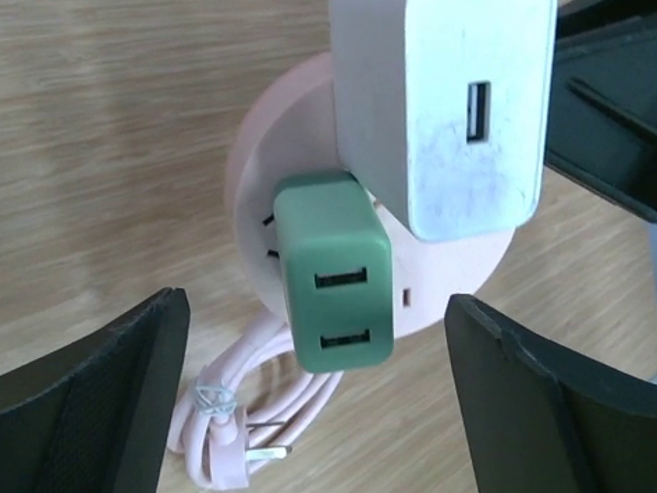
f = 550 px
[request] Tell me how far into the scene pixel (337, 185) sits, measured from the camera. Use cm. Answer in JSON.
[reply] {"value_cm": 14}
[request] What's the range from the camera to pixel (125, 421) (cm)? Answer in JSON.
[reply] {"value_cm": 10}
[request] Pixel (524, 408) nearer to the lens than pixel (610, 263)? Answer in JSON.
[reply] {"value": true}
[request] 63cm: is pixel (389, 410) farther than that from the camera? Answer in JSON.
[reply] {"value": false}
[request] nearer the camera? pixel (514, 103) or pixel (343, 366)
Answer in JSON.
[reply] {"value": "pixel (514, 103)"}
